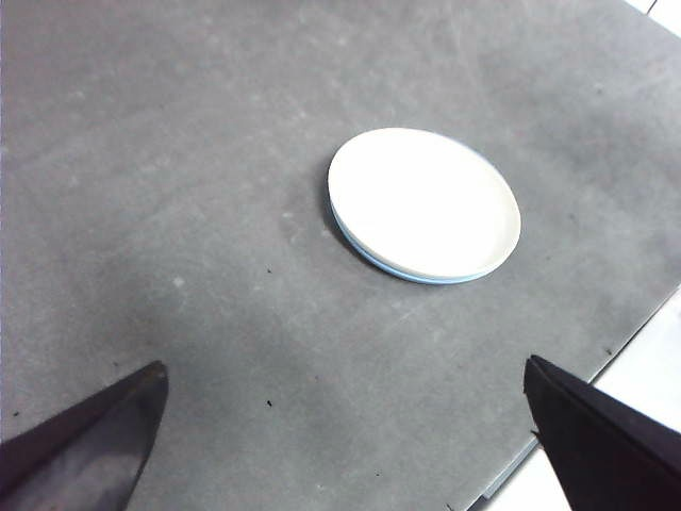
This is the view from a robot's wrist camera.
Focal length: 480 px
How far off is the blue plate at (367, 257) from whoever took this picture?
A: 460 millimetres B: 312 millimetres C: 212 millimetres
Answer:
A
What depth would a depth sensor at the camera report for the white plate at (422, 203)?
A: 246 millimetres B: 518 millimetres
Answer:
B
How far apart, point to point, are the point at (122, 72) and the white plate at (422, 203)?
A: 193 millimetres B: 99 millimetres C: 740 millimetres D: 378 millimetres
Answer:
D
